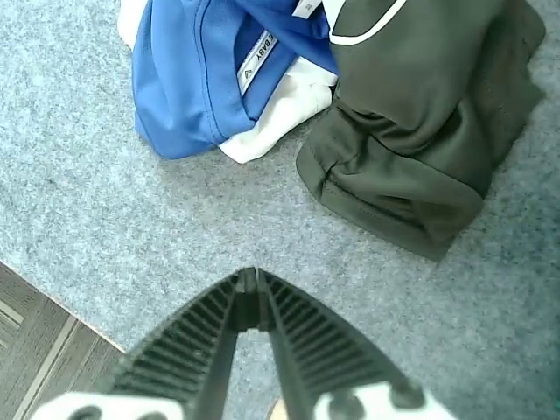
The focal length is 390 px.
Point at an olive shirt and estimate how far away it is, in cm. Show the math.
Location: (419, 131)
Edge pixels: (336, 90), (513, 139)
Apparent size = √((513 − 336)² + (139 − 90)²) = 184 px
Real size ≈ 10.6 cm
Distance from the camera = focal length × real size ÷ apparent size = 390 × 10.6 ÷ 184 = 22.5 cm
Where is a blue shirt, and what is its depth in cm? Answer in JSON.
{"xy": [188, 78], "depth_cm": 22.8}
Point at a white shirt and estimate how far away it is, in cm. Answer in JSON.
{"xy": [280, 113], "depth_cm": 24.3}
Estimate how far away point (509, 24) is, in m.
0.210
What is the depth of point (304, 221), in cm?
26.3
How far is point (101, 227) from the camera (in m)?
0.290
